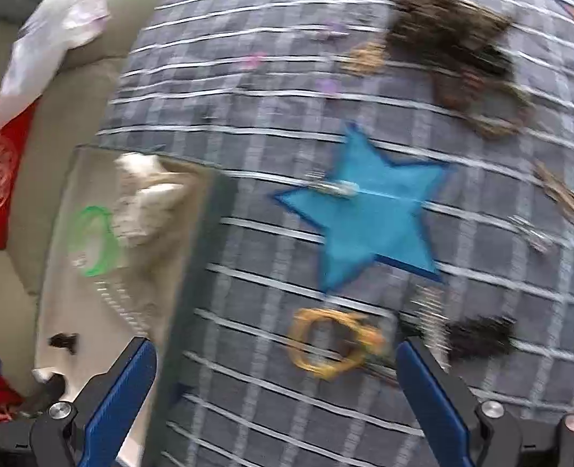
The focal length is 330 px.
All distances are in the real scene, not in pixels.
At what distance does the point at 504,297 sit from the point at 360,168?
14.0cm

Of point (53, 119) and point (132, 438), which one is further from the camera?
point (53, 119)

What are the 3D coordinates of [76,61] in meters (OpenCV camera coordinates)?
(-0.454, -0.387, 0.545)

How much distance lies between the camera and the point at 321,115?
0.254 m

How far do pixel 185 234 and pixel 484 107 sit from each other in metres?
0.265

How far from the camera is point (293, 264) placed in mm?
244

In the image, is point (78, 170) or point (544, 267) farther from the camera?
point (78, 170)

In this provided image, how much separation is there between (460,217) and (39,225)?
2.279 feet

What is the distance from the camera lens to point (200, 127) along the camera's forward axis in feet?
0.954

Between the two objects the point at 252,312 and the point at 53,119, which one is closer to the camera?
the point at 252,312

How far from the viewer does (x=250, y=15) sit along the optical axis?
0.983 ft

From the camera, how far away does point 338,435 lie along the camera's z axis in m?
0.212

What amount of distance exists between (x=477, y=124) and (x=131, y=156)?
0.276 metres

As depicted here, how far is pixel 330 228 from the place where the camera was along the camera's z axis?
23.9 cm

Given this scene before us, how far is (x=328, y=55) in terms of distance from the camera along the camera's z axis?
26.1 cm

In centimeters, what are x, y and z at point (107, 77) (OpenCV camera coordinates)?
(-33.3, -30.0, 50.5)

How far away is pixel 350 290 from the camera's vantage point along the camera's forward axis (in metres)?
0.228

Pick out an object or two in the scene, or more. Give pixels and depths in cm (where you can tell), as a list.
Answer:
- tray [197, 262]: 24.7 cm
- yellow hair tie [329, 343]
